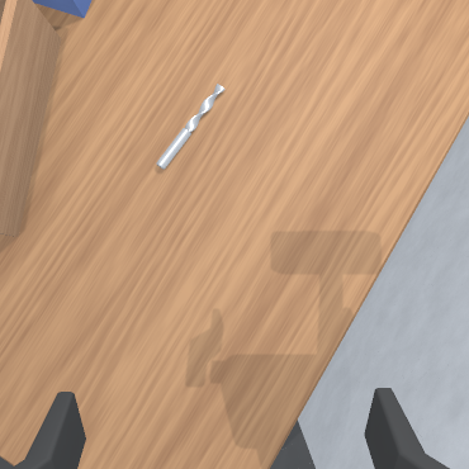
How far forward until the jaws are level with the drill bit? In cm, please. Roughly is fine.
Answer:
About 24 centimeters.
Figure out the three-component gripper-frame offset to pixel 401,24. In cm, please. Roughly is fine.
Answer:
Right: 14 centimeters / up: 7 centimeters / forward: 29 centimeters.
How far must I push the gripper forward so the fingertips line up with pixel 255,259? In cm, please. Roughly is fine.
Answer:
About 18 centimeters.
